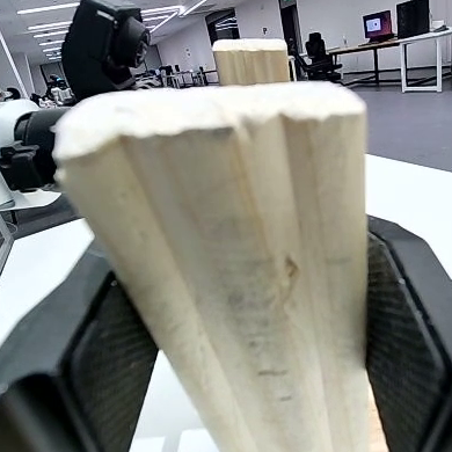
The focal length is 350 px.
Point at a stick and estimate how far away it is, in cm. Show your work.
Position in the image: (220, 195)
Endpoints: (118, 271), (366, 267)
Size in the image = √((366 − 118)² + (271 − 267)²) = 248 px
Actual size ≈ 4.5 cm
Distance from the camera = focal length × actual size ÷ size in the image = 350 × 4.5 ÷ 248 = 6.4 cm
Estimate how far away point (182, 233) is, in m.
0.06
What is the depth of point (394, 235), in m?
0.07
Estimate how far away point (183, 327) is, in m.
0.07
